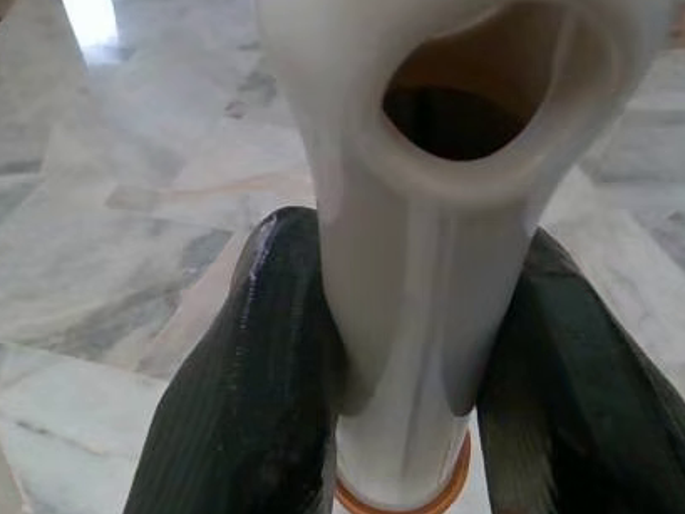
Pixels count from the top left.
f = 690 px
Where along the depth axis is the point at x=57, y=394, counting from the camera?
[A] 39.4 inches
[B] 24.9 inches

A

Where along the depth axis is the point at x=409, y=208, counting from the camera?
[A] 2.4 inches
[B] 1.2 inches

A

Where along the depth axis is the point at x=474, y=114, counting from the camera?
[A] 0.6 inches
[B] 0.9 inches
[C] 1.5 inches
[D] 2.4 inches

D

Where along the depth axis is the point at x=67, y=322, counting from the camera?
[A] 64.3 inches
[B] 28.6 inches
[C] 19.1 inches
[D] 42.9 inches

D

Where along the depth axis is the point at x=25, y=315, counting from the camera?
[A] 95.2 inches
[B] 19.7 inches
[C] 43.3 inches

C

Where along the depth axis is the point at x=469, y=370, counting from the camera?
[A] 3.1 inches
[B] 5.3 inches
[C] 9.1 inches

A

